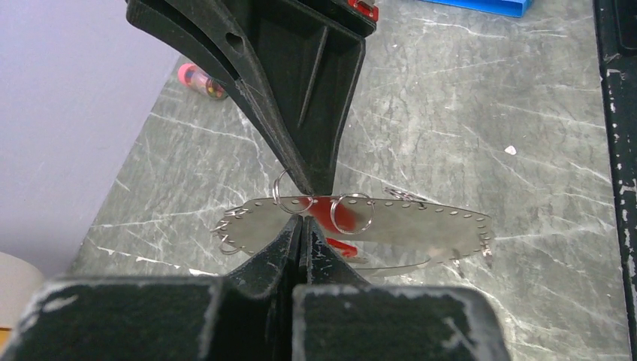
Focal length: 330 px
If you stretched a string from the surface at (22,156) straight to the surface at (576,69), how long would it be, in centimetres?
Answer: 72.6
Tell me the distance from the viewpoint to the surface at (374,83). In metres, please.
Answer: 0.427
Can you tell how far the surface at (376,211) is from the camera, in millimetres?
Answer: 171
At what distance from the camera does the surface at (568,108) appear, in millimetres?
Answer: 305
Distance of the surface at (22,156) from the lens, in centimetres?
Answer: 48.5
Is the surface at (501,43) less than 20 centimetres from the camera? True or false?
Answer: false
